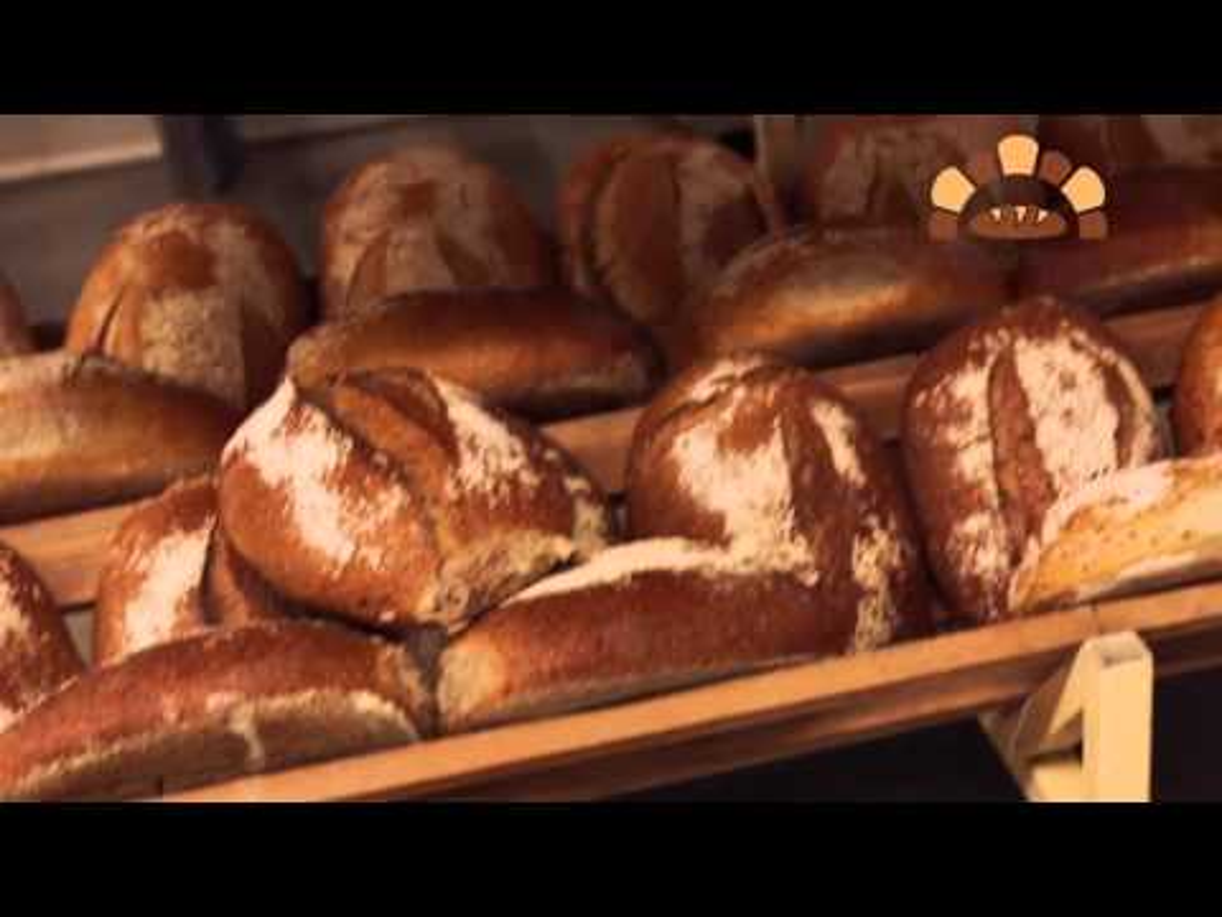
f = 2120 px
The camera is separated from the round bread loaf seen at <403, 503> by 4 feet.
